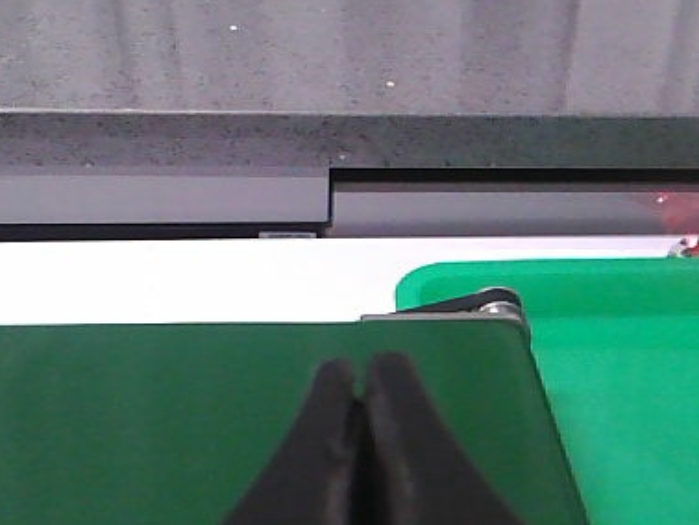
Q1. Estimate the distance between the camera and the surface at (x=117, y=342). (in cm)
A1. 40.8

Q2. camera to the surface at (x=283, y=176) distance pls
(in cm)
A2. 58.9

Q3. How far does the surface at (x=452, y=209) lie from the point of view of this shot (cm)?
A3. 61.6

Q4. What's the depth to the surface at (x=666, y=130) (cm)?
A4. 58.0

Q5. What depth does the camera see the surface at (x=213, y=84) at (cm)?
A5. 59.8

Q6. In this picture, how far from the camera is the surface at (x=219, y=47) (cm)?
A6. 65.7

